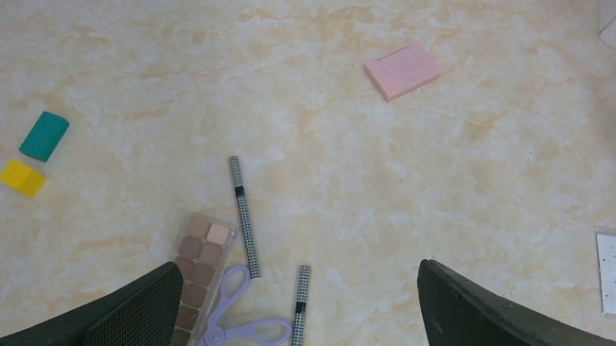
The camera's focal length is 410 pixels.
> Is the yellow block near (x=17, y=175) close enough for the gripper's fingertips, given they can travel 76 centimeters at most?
Yes
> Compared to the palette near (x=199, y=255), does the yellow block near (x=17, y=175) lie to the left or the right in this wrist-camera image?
Left
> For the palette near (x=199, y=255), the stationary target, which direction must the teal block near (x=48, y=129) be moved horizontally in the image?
Right
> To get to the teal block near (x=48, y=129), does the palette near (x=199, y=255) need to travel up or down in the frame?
Up
